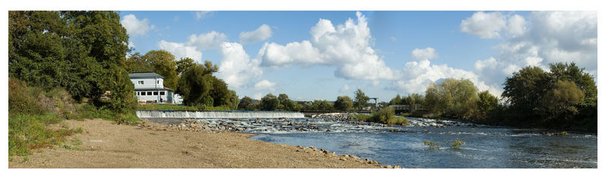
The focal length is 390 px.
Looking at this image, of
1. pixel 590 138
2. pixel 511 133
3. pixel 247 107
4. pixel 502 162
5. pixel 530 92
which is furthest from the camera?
pixel 247 107

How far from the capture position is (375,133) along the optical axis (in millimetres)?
23562

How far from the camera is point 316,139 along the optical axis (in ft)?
66.0

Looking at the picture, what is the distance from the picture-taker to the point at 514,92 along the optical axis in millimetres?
41406

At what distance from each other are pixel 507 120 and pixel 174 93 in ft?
137

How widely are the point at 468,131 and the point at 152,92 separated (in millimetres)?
38569

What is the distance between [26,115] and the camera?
1527 cm

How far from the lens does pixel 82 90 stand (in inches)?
990

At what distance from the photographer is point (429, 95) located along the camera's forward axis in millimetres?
58406

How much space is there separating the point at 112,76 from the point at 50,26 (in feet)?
14.9

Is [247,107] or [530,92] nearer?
[530,92]

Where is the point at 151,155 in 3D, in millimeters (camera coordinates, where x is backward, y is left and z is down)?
(-10172, 3984, 1719)

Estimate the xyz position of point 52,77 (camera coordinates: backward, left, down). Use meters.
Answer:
(-23.02, 14.90, -0.70)

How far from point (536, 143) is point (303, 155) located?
12.5m

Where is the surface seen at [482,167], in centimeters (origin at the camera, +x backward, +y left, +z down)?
(-1162, -532, 233)

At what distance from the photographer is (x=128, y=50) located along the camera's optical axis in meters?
29.3

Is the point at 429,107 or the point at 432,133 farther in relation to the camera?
the point at 429,107

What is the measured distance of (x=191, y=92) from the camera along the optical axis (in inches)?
1929

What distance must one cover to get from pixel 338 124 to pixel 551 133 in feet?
52.3

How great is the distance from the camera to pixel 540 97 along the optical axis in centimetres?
3706

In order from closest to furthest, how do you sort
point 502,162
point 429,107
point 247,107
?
point 502,162
point 429,107
point 247,107

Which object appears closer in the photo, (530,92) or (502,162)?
(502,162)

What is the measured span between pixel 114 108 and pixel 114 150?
14636 millimetres
